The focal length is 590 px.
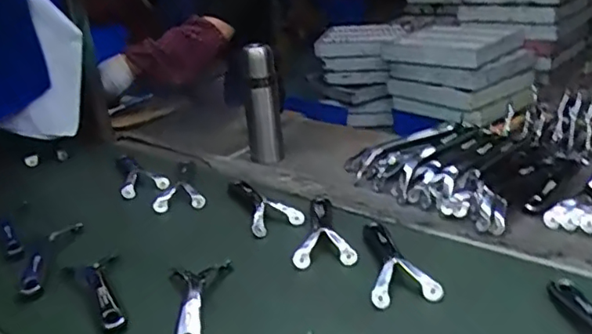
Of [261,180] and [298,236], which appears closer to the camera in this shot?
[298,236]

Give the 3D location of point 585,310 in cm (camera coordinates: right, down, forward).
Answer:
(32.6, 16.2, 66.2)

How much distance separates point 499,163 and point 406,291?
0.347 meters

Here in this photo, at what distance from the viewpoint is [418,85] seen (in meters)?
2.894

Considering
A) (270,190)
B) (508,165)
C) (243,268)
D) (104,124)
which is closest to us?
(243,268)

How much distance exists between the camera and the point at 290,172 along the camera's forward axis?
1135 millimetres

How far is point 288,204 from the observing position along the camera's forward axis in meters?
0.994

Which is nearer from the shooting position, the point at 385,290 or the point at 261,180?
the point at 385,290

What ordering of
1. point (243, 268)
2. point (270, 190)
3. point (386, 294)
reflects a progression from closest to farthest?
1. point (386, 294)
2. point (243, 268)
3. point (270, 190)

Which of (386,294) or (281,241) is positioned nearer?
(386,294)

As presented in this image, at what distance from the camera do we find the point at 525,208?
91.8 cm

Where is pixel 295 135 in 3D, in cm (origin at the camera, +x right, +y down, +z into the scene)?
(-0.1, -7.5, 139.5)

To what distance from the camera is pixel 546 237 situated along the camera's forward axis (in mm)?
854

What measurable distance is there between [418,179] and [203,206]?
1.239ft

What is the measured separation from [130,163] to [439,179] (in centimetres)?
66.0

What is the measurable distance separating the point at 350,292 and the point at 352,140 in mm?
444

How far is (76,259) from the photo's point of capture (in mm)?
875

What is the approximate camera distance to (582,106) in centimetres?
144.0

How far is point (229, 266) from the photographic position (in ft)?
2.764

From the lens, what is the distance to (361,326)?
718mm

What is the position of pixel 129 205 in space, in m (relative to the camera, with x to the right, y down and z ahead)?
(-0.317, 0.074, 1.118)

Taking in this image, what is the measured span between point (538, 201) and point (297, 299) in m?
0.410

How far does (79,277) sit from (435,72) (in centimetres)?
214.9
